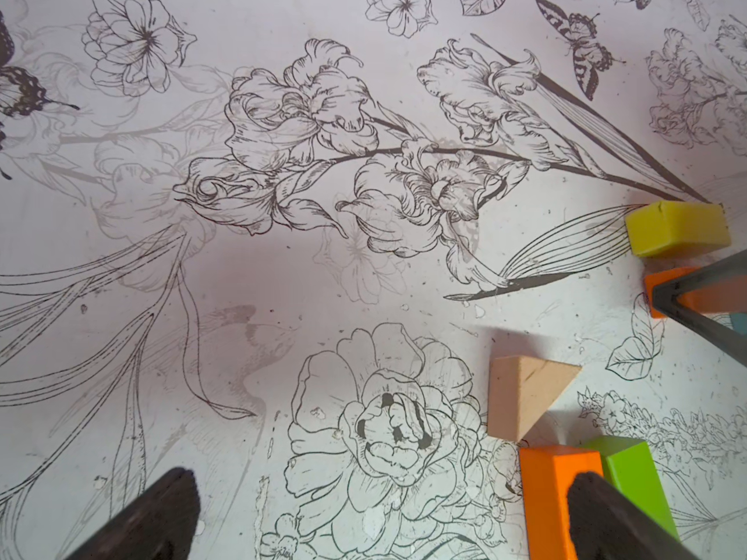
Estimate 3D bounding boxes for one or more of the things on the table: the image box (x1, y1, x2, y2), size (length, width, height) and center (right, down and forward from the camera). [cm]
- wooden triangular block: [487, 356, 581, 442], [3.9, 3.8, 2.9], [8.5, 6.2, 21.5] cm

